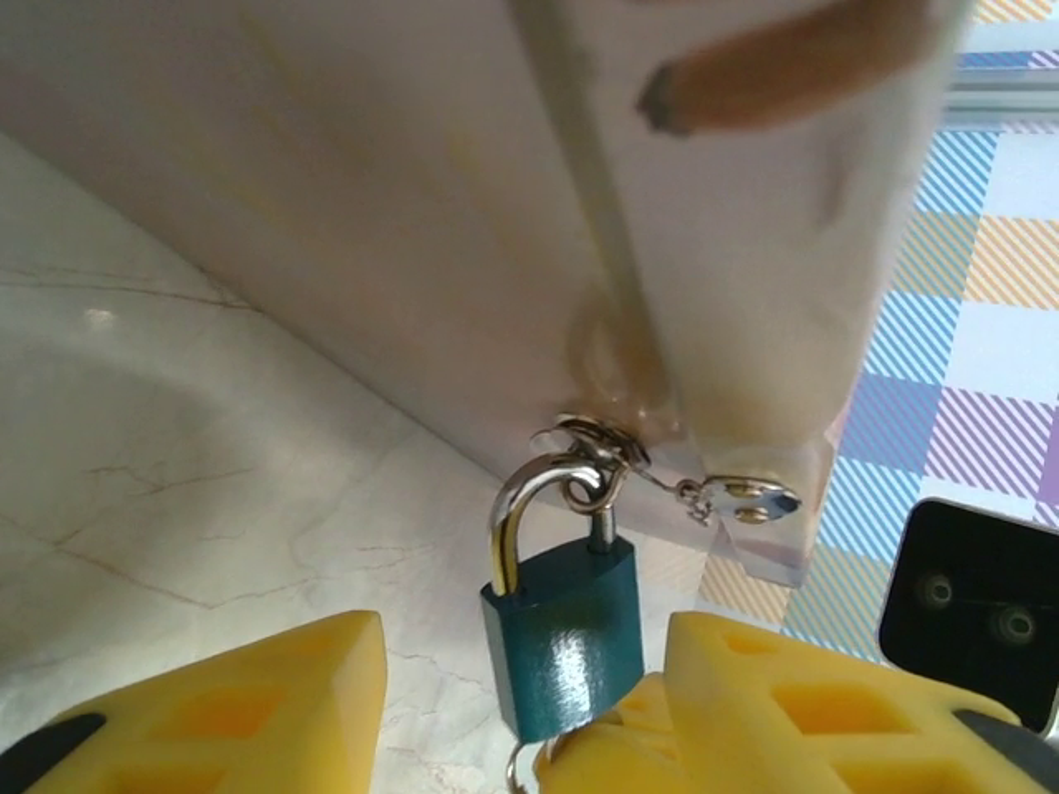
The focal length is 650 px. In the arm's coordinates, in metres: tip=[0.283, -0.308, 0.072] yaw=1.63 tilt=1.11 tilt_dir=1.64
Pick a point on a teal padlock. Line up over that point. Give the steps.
Teal padlock: pixel (563, 636)
Spot straight below the gripper: (525, 644)
Offset right in the picture ≈ 0.005 m
Offset up in the picture ≈ -0.001 m
Picture right, in the arm's axes = (cos(yaw), sin(yaw)) = (cos(1.63), sin(1.63)) = (-0.059, 0.998)
Picture up, in the arm's axes = (-sin(yaw), cos(yaw)) = (-0.998, -0.059)
Move = offset right × picture right + offset up × picture up = 0.005 × (-0.059, 0.998) + (-0.001) × (-0.998, -0.059) = (0.001, 0.005) m
Target = tip + move = (0.283, -0.308) + (0.001, 0.005) = (0.284, -0.303) m
Distance to move = √(0.001² + 0.005²) = 0.005 m
Lined up before moving (within 0.02 m)? 0.005 < 0.02, so yes
